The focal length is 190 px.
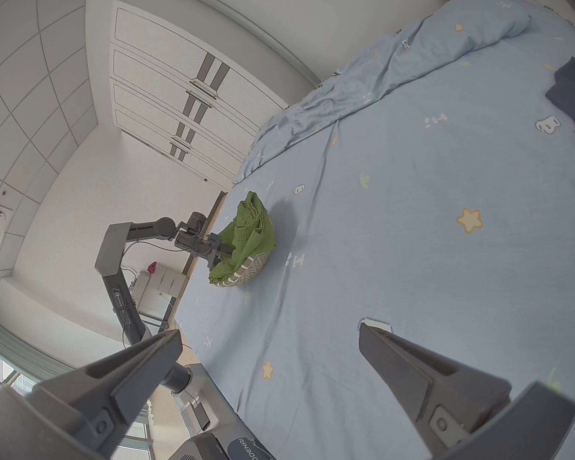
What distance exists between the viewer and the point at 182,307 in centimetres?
89.6

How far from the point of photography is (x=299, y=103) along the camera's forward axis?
87.7 centimetres

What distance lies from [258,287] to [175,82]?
5.354 ft

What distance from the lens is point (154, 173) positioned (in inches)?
110.57

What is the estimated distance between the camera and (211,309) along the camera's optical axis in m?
0.63

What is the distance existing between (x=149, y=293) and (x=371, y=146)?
347.9 cm

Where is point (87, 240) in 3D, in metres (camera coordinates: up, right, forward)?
(-0.129, -3.185, 2.090)

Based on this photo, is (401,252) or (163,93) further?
(163,93)

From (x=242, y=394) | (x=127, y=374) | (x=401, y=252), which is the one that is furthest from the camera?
(x=242, y=394)

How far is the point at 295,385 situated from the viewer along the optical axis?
0.877ft

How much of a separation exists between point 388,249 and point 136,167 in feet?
12.41

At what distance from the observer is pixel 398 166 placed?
0.34 meters

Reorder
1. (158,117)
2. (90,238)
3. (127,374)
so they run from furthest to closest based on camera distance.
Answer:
(90,238), (158,117), (127,374)

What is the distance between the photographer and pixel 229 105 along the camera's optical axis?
1272mm

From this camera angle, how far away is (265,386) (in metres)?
0.30

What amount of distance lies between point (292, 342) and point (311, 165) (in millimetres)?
503

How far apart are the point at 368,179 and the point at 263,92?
1.15m

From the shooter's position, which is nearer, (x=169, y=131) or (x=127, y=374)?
(x=127, y=374)

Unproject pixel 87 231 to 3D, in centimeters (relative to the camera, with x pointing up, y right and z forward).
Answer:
(1.6, -318.0, 210.7)

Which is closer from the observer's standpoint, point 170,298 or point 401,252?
point 401,252

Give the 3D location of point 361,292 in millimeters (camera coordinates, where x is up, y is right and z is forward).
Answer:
(-96, 117, 287)

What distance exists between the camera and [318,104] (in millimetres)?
677

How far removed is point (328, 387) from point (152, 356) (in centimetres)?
28.6
